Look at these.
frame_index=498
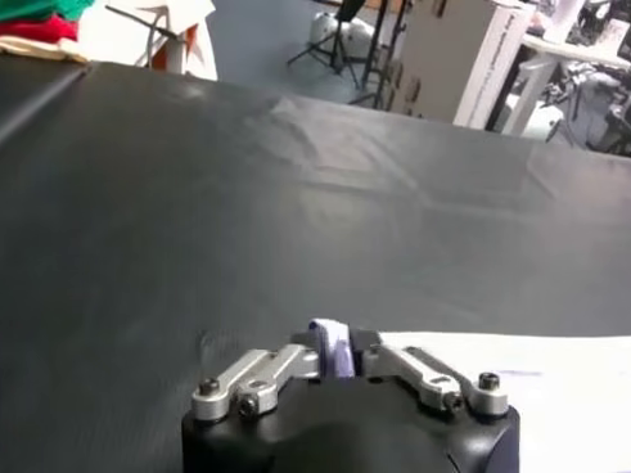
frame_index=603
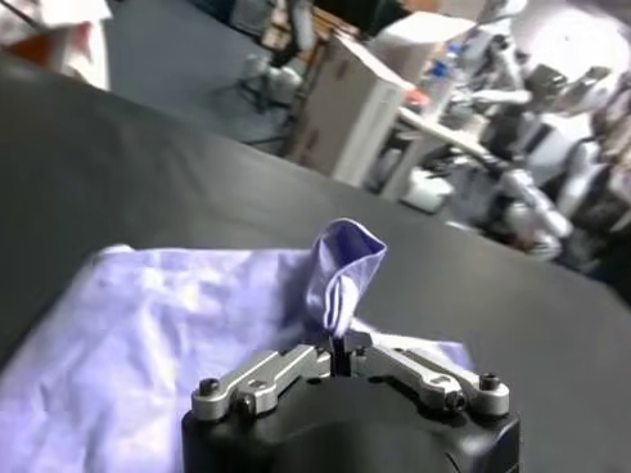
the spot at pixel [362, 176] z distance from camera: 1445 mm.
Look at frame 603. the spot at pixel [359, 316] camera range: 407 mm.
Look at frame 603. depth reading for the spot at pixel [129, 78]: 2728 mm.
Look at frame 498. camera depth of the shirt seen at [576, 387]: 269 mm.
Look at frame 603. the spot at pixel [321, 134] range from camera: 1648 mm.
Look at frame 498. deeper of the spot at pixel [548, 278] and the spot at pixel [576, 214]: The spot at pixel [576, 214].
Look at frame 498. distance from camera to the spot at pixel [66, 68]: 463 mm.
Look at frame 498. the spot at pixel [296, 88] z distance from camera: 2774 mm.
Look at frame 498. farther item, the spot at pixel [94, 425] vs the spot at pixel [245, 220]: The spot at pixel [245, 220].
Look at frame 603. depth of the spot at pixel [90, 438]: 211 mm.
